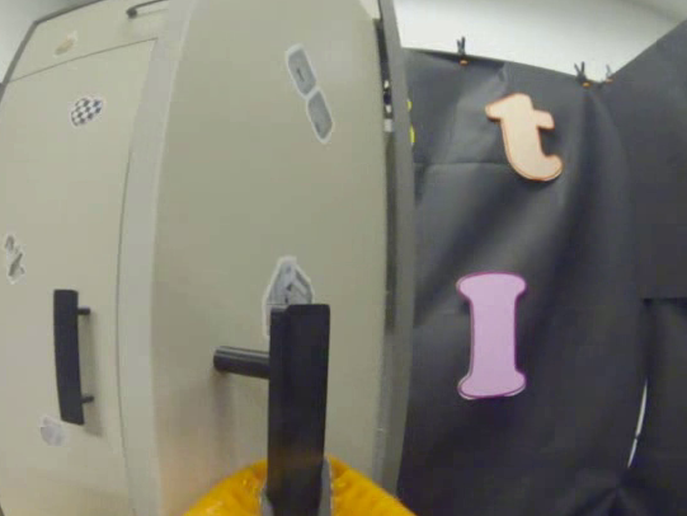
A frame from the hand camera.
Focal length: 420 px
**Check if pixel (437,282) is closer to camera than pixel (4,384).**
No

**I want to know how far pixel (26,179) is from the camera.**
35.7 cm

**Give me the depth of pixel (379,357).**
31.5 cm

**is pixel (387,467) closer than 40 cm to the camera**
Yes

**What's the depth of pixel (60,264) in this frame?**
34.3 cm

**how about pixel (12,496), is it farther than 20 cm from the camera**
Yes

